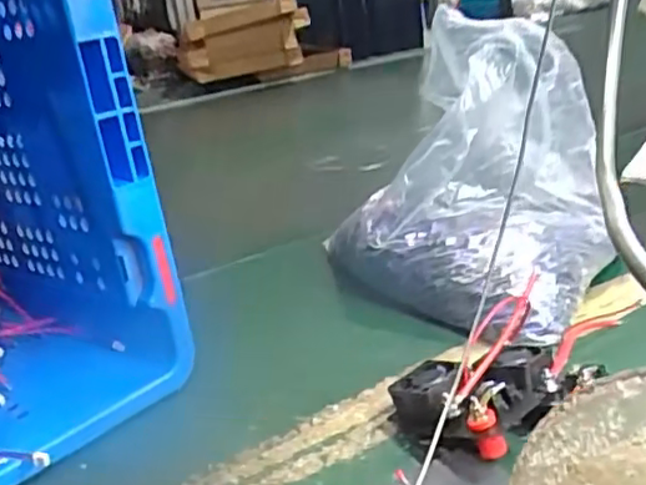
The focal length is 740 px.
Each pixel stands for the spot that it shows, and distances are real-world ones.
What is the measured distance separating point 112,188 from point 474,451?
10.97 inches

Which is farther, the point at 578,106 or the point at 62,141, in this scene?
the point at 578,106

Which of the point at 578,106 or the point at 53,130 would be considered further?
the point at 578,106

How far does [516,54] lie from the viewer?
0.559 metres

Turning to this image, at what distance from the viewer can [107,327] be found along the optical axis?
0.572m

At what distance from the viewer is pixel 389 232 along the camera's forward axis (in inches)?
24.06

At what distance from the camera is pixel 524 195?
24.52 inches

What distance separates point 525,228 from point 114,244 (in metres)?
0.310

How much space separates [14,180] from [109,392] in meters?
0.186

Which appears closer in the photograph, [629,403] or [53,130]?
[629,403]

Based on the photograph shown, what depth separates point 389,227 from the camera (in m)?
0.613

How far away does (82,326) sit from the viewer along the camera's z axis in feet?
1.932

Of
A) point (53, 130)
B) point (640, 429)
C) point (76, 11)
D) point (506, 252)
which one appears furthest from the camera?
point (506, 252)

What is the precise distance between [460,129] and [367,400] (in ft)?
0.772

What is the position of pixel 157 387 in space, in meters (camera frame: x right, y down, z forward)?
(-0.114, 0.100, 0.513)

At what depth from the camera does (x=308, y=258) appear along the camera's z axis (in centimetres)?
72.7

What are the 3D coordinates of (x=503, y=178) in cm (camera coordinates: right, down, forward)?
(15.2, -5.4, 62.1)

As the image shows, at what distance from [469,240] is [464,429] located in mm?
190

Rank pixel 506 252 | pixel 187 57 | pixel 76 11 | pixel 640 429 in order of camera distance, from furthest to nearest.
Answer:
pixel 187 57, pixel 506 252, pixel 76 11, pixel 640 429

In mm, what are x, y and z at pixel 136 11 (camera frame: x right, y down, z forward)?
(-524, -649, 2091)

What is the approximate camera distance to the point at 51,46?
465mm

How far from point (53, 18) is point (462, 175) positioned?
337mm

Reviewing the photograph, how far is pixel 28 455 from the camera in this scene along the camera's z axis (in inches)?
17.68
